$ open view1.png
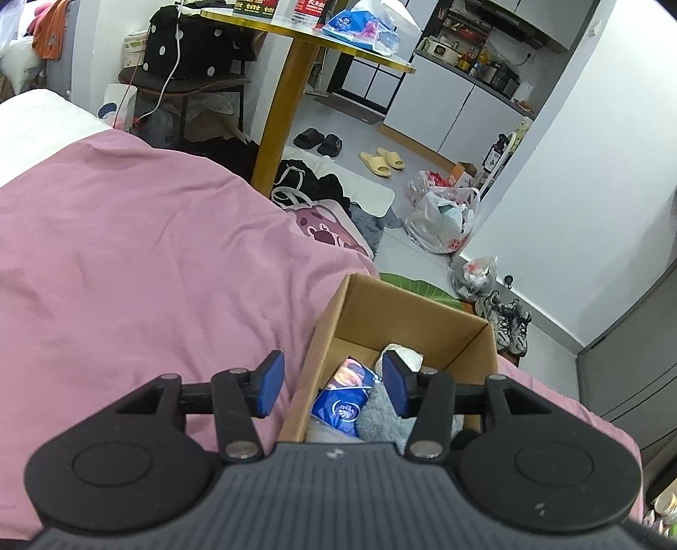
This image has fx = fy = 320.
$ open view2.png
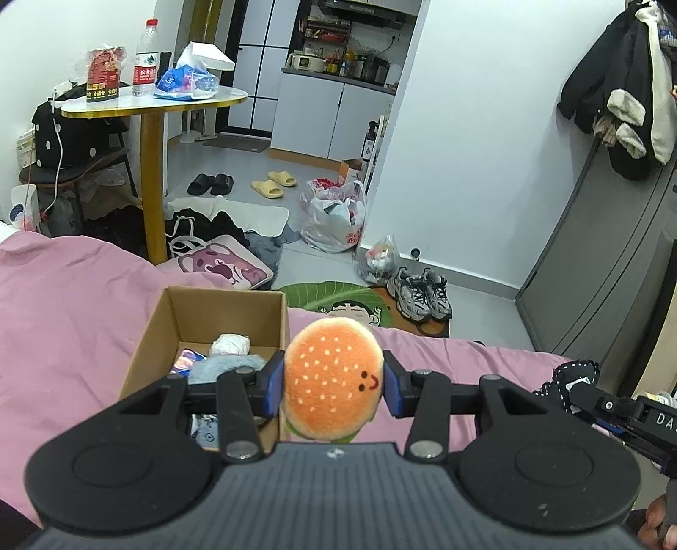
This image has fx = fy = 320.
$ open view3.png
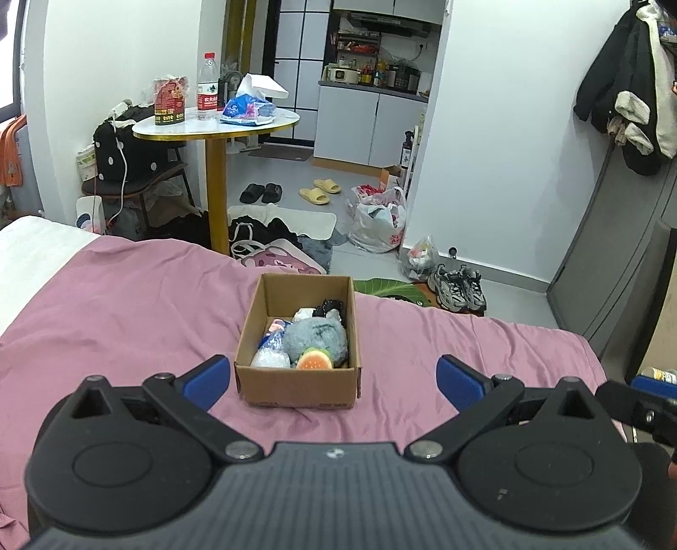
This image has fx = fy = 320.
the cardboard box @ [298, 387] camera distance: 15 inches
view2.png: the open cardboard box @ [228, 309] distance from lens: 14 inches
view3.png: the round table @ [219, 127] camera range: 28 inches
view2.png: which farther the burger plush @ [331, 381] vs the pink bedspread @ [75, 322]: the pink bedspread
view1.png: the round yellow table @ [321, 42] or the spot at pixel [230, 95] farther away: the spot at pixel [230, 95]
